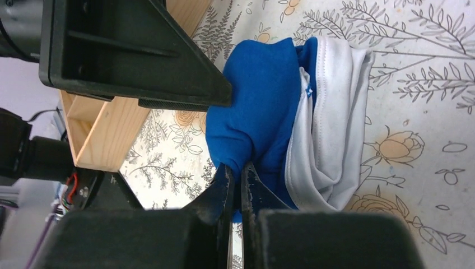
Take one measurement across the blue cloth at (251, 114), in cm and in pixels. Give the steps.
Physical size ≈ 4.8 cm
Edges: (209, 108), (293, 120)
Apparent size = √((293 − 209)² + (120 − 108)²) = 85 px
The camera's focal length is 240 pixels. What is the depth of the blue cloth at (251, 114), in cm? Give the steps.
Depth = focal length × physical size ÷ apparent size = 240 × 4.8 ÷ 85 = 13.6 cm
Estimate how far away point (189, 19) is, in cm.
26.0
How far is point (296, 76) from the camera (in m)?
0.133
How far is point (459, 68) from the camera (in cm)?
11.4
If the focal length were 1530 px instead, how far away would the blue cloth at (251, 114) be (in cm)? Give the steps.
Depth = focal length × physical size ÷ apparent size = 1530 × 4.8 ÷ 85 = 86.4 cm
